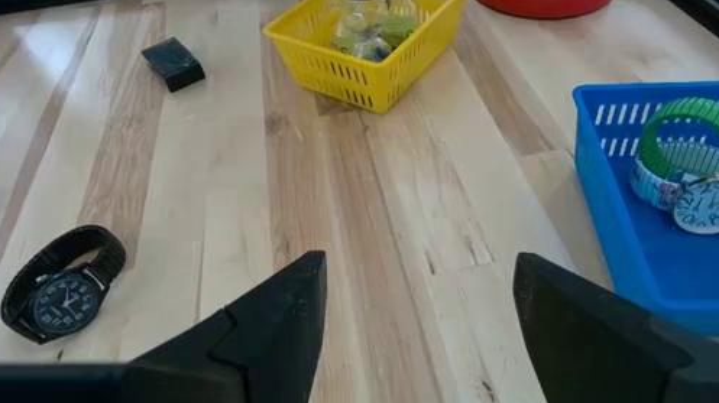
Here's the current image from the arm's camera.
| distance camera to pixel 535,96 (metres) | 0.369 |
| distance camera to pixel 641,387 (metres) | 0.062 |
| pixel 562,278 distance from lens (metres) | 0.089 |
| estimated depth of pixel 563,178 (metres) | 0.312 |
